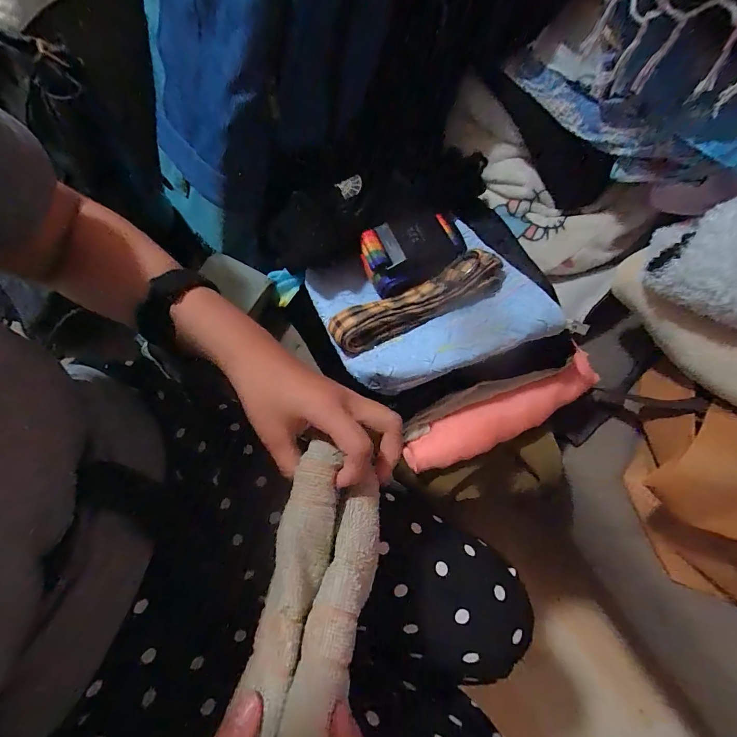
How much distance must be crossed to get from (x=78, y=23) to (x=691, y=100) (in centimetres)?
62.2

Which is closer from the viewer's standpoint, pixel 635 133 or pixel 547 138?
pixel 635 133

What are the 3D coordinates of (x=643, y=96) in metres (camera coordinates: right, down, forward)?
(0.244, -0.241, 0.332)

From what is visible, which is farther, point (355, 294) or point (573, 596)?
point (573, 596)

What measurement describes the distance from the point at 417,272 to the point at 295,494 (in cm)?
25.6

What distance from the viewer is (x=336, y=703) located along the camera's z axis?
0.188 metres

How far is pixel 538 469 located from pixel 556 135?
1.177 feet

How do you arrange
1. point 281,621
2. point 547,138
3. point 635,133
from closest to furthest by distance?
point 281,621 < point 635,133 < point 547,138

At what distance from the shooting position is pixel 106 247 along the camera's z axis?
284mm

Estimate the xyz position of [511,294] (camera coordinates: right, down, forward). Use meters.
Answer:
(0.140, -0.073, 0.368)

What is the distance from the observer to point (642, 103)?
338 mm

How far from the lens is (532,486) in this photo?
0.405m

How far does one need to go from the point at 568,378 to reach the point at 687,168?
21.9 cm

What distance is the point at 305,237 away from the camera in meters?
0.435

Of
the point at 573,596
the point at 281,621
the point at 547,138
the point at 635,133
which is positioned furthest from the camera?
the point at 573,596

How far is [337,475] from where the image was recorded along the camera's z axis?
0.245m

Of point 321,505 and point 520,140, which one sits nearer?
point 321,505

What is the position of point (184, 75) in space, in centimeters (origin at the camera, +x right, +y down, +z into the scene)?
(-20.9, -33.2, 42.4)

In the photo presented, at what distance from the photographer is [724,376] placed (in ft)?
1.094

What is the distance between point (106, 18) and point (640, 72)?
557 millimetres

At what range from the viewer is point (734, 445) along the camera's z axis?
1.020 ft

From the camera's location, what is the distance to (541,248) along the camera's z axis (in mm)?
451

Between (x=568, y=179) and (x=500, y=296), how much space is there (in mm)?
183
